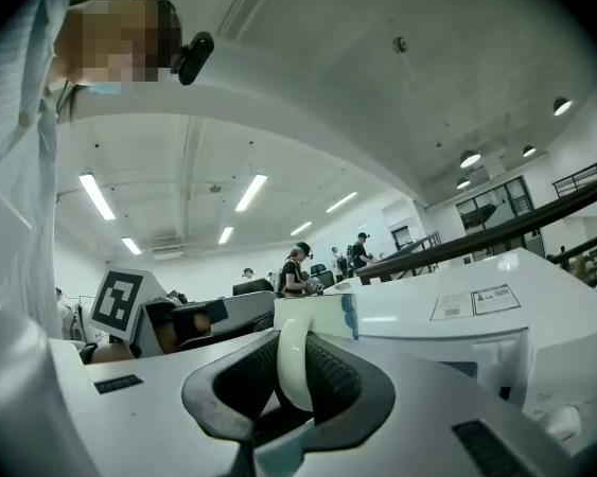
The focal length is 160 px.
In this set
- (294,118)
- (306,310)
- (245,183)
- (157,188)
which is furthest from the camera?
(245,183)

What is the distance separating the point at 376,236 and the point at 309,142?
4502mm

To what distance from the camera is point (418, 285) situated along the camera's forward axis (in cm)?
26.5

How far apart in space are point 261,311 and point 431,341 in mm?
167

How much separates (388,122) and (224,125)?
9.393ft

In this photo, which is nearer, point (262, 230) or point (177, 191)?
point (177, 191)

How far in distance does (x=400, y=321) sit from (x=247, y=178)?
395.3cm

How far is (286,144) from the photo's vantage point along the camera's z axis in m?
3.003

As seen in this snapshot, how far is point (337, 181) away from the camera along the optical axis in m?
4.899

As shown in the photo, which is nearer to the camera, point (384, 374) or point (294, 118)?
point (384, 374)

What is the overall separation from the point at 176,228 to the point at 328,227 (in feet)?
16.291

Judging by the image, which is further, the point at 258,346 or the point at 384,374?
the point at 258,346

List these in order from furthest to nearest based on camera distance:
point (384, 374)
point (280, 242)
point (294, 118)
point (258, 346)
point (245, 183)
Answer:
point (280, 242) → point (245, 183) → point (294, 118) → point (258, 346) → point (384, 374)

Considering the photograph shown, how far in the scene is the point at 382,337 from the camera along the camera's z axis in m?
0.143

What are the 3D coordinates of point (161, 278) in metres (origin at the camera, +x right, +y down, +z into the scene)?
(-4.323, 1.186, 4.059)

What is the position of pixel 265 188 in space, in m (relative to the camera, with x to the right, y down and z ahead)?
(-0.861, -1.331, 4.103)

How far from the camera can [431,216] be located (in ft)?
15.822

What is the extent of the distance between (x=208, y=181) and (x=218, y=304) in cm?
352.5

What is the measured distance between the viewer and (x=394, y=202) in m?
4.727

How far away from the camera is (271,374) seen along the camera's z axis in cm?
8.1

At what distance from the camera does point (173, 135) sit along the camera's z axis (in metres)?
1.767

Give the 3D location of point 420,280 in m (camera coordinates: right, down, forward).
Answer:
(0.266, 0.088, 0.292)

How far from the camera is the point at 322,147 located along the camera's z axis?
1.466m
